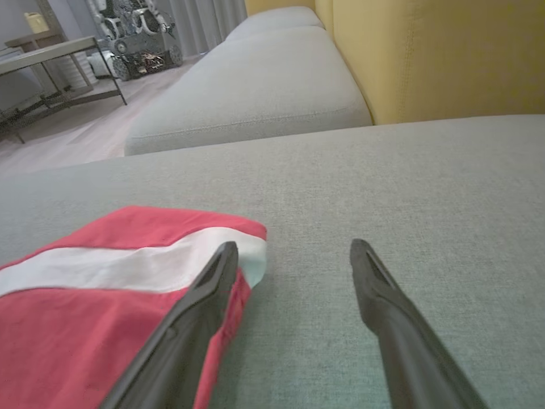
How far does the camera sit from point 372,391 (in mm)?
135

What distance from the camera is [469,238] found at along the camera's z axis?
19.5 centimetres

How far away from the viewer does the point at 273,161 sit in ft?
1.105

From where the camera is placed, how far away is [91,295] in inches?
5.82

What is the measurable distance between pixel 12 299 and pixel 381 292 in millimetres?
188

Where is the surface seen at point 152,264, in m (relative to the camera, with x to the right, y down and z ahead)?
(-0.070, 0.035, 0.166)

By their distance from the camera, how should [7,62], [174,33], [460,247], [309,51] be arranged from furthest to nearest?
1. [174,33]
2. [7,62]
3. [309,51]
4. [460,247]

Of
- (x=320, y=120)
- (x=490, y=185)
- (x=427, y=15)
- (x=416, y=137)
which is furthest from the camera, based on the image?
(x=320, y=120)

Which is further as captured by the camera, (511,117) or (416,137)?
(511,117)

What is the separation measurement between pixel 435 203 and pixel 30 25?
142.42 inches

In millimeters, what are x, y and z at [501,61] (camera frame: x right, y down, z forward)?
(364, -230, 428)

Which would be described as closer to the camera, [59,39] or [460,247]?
[460,247]

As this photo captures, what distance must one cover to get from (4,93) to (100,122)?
0.880m

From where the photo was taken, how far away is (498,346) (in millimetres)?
137

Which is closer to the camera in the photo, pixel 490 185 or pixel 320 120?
pixel 490 185

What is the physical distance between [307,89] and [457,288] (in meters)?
0.553

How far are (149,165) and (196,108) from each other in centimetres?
29.5

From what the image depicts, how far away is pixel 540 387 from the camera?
0.119 metres

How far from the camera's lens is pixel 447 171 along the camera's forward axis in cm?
26.4

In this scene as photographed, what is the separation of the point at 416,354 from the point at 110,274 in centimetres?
16.1

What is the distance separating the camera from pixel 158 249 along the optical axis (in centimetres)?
17.5

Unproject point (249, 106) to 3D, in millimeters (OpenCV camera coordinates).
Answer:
(-48, -206, 612)

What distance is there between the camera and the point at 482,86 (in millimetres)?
455
